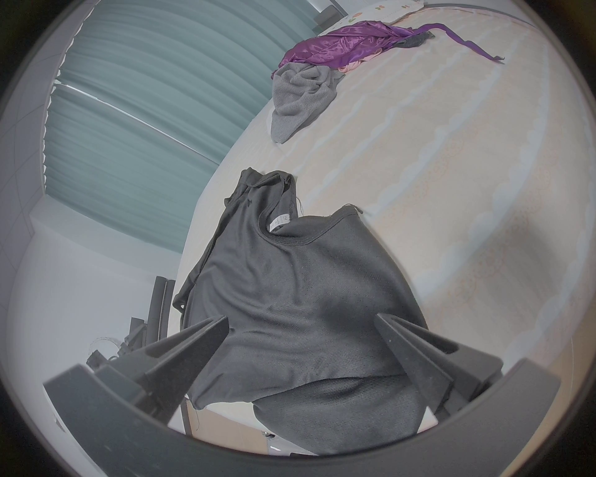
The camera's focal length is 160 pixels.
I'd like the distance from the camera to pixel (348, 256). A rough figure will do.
131 mm

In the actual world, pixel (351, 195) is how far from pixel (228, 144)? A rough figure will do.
1620 mm

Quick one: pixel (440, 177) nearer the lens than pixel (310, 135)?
yes

